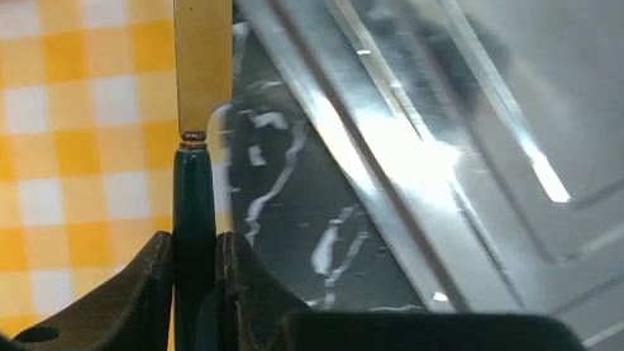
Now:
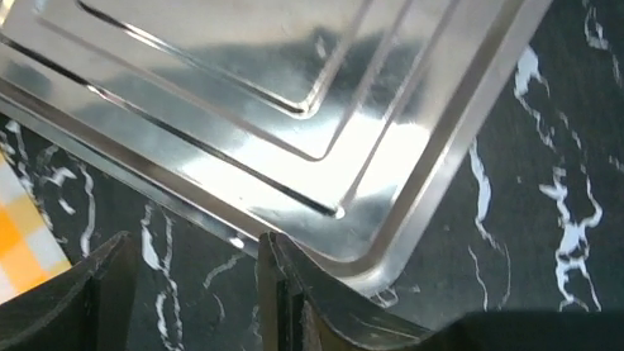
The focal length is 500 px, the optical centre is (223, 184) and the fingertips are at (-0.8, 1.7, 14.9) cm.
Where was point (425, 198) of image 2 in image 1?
out of view
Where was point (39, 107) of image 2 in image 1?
[288, 19]
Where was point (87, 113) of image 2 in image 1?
[339, 69]
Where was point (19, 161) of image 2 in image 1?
[229, 72]
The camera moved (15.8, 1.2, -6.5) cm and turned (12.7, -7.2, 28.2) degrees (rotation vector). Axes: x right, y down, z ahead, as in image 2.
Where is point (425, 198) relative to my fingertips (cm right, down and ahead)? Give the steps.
Same point in image 1: out of view, so can't triangulate
Depth by eye ~ 27.8 cm
Right of the camera = (x - centre x) * depth / focal length = (425 - 223) * 27.8 / 500 = 11.2 cm
Down from the camera = (y - centre y) * depth / focal length = (198 - 184) * 27.8 / 500 = 0.8 cm
From the fingertips = (right, down, depth) - fingertips = (11.2, 0.8, 27.8) - (-0.8, 1.7, 14.9) = (12.0, -0.9, 12.9) cm
Is that point where the fingertips would close? no
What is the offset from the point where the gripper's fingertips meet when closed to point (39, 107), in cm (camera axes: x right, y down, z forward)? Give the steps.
Same point in image 1: (288, 19)
Lens distortion: small
With the camera's turn undone = (288, 19) rotated by (-12.7, 7.2, -28.2) degrees = (289, 104)
Disparity in x = 289 - 39 = 250 px
Pixels from centre = 289 - 223 = 66 px
Depth = (focal length * move right - pixels from centre * move ahead) / disparity = (500 * 15.8 - 66 * (-6.5)) / 250 = (7900 - (-429)) / 250 = 8329 / 250 = 33.3 cm
Right of the camera = (x - centre x) * depth / focal length = (39 - 223) * 33.3 / 500 = -12.3 cm
Down from the camera = (y - centre y) * depth / focal length = (107 - 184) * 33.3 / 500 = -5.1 cm
From the fingertips = (right, down, depth) - fingertips = (-12.3, -5.1, 33.3) - (-0.8, 1.7, 14.9) = (-11.5, -6.8, 18.4) cm
Is that point where the fingertips would close? no
